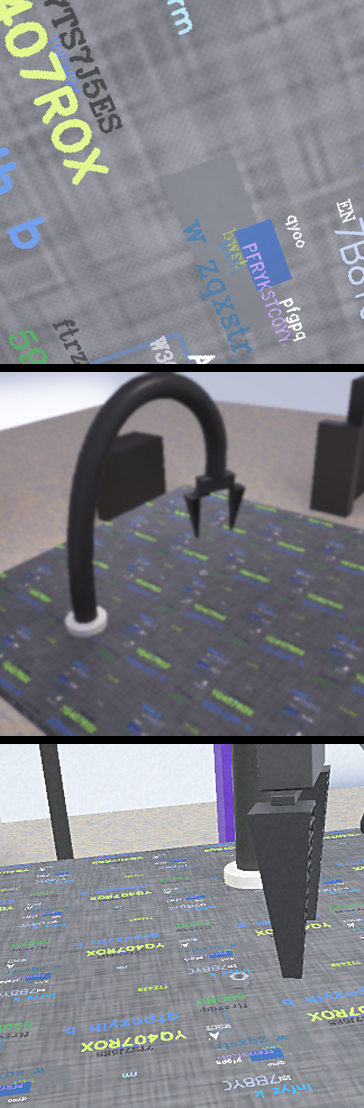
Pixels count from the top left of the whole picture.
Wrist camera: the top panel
distance from camera to the spot at (x=326, y=183)? Use inches. Round it. Number only. Answer: 7
Checking: how far is the spot at (x=126, y=294) from my camera right now? Use inches. Round it. Number only. Answer: 7
camera to the spot at (x=252, y=111) distance pls
Use inches. Round it. Number only. Answer: 6
How far does the camera sit from the spot at (x=208, y=62)? Use inches. Round it. Number only. Answer: 6
So how far is the spot at (x=267, y=242) from the spot at (x=196, y=207)? Use inches. Round it. Number only. Answer: 1
